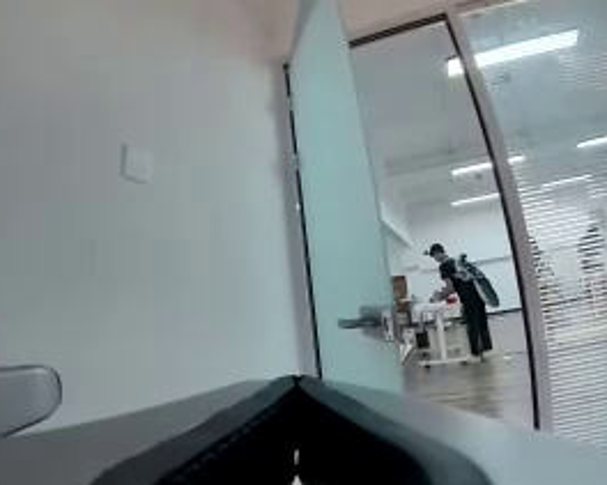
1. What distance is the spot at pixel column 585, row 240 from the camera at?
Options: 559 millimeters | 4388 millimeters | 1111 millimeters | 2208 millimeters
1111 millimeters
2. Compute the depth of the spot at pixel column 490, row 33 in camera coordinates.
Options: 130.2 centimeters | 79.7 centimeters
130.2 centimeters
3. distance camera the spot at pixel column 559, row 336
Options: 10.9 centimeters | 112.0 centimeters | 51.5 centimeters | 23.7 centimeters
112.0 centimeters
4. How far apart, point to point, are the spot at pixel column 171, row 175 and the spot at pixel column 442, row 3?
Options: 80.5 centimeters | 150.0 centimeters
150.0 centimeters
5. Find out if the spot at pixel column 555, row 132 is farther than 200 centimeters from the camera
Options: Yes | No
No
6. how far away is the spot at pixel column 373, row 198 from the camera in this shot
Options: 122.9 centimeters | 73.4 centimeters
73.4 centimeters
